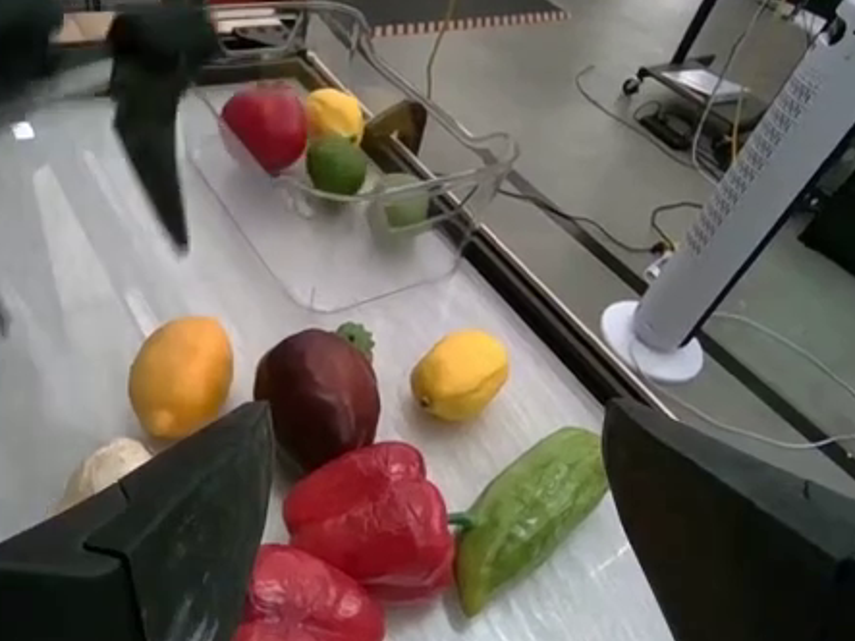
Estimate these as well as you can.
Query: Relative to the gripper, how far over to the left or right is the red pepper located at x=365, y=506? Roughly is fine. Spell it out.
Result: Left: eighteen millimetres
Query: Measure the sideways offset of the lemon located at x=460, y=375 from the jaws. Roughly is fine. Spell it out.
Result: Right: thirty-six millimetres
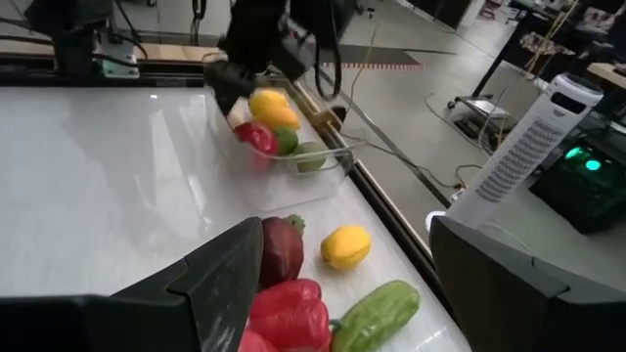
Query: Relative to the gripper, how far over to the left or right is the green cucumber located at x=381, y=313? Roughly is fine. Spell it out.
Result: Right: fifty-five millimetres
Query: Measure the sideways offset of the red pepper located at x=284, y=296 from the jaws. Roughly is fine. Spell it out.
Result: Left: forty-three millimetres
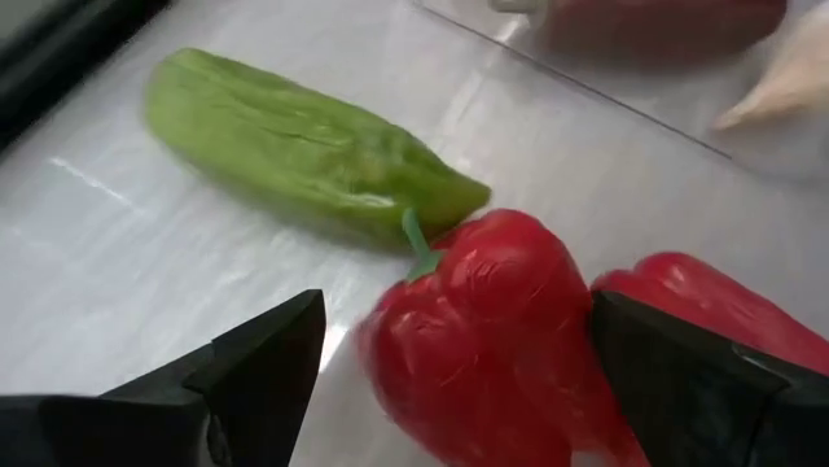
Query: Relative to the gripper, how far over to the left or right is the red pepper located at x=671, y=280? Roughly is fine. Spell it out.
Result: Right: sixty-five millimetres
